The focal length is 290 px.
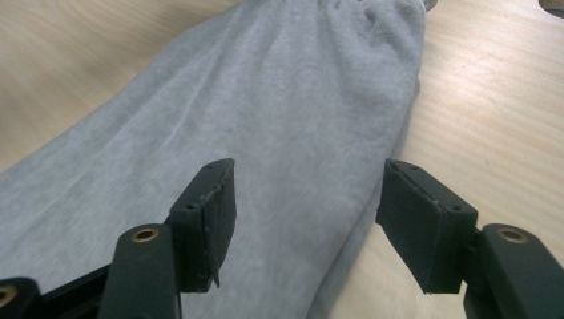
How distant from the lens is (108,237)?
0.569 feet

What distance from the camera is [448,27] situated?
0.796 ft

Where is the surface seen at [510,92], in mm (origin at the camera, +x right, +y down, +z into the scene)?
(160, -47, 200)

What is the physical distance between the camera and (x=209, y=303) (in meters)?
0.145

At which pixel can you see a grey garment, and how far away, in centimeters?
(266, 113), 21.3 centimeters

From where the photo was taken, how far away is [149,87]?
9.54 inches

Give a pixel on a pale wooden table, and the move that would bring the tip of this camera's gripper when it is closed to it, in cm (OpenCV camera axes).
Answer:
[491, 113], offset (13.2, -3.7, 8.0)

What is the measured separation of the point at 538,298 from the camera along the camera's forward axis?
0.048 m

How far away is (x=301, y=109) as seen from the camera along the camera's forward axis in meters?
0.212

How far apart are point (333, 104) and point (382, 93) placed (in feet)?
0.118

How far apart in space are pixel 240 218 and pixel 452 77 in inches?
7.25

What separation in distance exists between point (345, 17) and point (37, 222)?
0.280 metres

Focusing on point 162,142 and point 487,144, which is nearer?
point 487,144

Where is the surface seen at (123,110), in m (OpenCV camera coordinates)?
(-0.127, -0.039, 0.230)

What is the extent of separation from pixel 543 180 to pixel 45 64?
0.408m

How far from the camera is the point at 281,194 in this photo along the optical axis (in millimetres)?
176

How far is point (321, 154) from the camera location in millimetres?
189

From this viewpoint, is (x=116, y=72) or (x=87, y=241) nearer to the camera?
(x=87, y=241)

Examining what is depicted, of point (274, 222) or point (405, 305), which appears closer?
point (405, 305)
